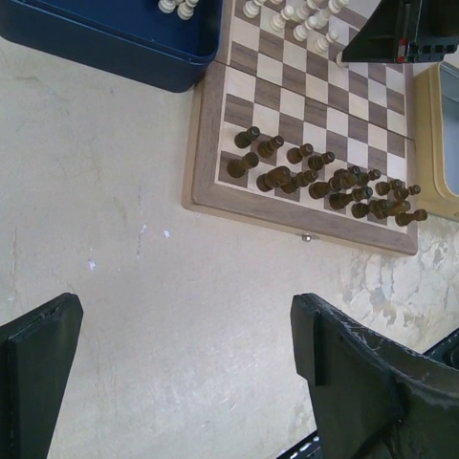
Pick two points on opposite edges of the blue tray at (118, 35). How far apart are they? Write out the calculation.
Physical size: about 16.2 cm
Edges: (28, 45), (218, 45)
Size in pixels = 218 - 28 = 190 px
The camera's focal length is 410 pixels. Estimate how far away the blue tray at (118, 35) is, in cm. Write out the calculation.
Distance = focal length * physical size / size in pixels = 410 * 16.2 / 190 = 35.0 cm
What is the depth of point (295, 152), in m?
0.405
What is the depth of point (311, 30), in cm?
44.3
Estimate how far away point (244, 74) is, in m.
0.405
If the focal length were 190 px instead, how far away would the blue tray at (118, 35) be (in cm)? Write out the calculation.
Distance = focal length * physical size / size in pixels = 190 * 16.2 / 190 = 16.2 cm
